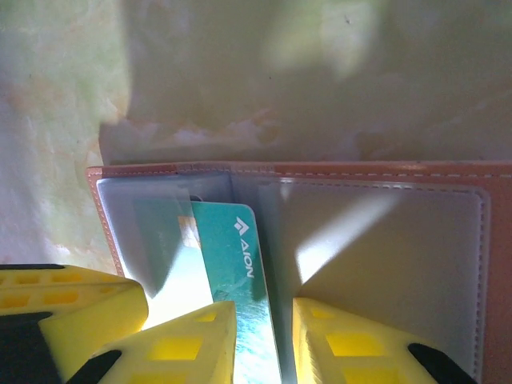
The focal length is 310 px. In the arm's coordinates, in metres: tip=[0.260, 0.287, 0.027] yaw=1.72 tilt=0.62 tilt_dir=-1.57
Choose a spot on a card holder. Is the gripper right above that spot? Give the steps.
Card holder: at (384, 256)
Where the gripper would land: (269, 309)
Error right in the picture ≈ 0.029 m
Error up in the picture ≈ 0.023 m
Picture right, in the arm's axes = (cos(yaw), sin(yaw)) = (cos(1.72), sin(1.72)) = (-0.149, 0.989)
Picture up, in the arm's axes = (-sin(yaw), cos(yaw)) = (-0.989, -0.149)
Move = error right * picture right + error up * picture up = 0.029 * (-0.149, 0.989) + 0.023 * (-0.989, -0.149) = (-0.027, 0.025) m
Goal = tip + move = (0.260, 0.287) + (-0.027, 0.025) = (0.233, 0.312) m
Length of the move = sqrt((-0.027)^2 + 0.025^2) = 0.037 m
Lined up (within 0.02 m)? 0.037 >= 0.02, so no
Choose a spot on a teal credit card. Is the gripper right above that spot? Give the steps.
Teal credit card: at (233, 248)
Where the gripper would land: (269, 309)
Error right in the picture ≈ -0.011 m
Error up in the picture ≈ 0.019 m
Picture right, in the arm's axes = (cos(yaw), sin(yaw)) = (cos(1.72), sin(1.72)) = (-0.149, 0.989)
Picture up, in the arm's axes = (-sin(yaw), cos(yaw)) = (-0.989, -0.149)
Move = error right * picture right + error up * picture up = -0.011 * (-0.149, 0.989) + 0.019 * (-0.989, -0.149) = (-0.017, -0.014) m
Goal = tip + move = (0.260, 0.287) + (-0.017, -0.014) = (0.243, 0.273) m
Length of the move = sqrt((-0.017)^2 + (-0.014)^2) = 0.022 m
Lined up (within 0.02 m)? 0.022 >= 0.02, so no
